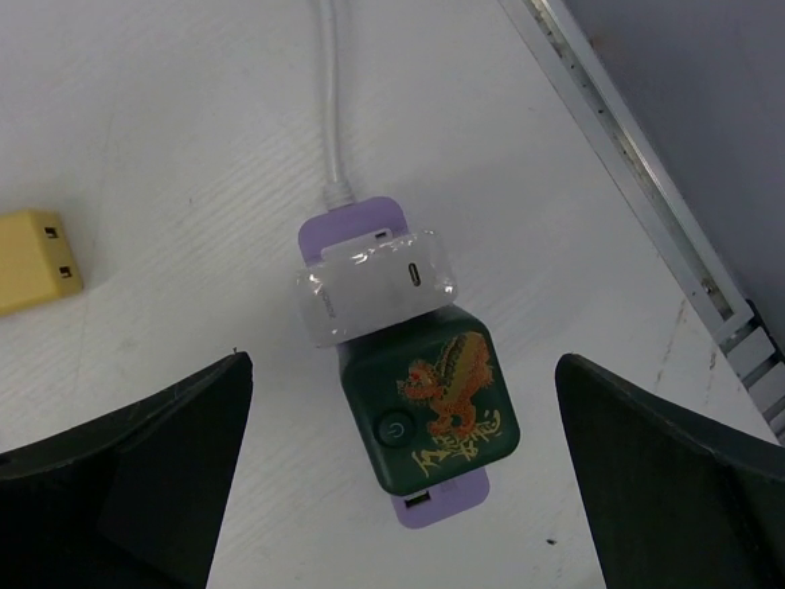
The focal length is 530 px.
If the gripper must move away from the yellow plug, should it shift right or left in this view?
right
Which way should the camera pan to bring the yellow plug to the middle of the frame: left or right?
left
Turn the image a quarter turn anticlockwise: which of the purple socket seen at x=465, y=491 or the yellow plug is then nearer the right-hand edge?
the purple socket
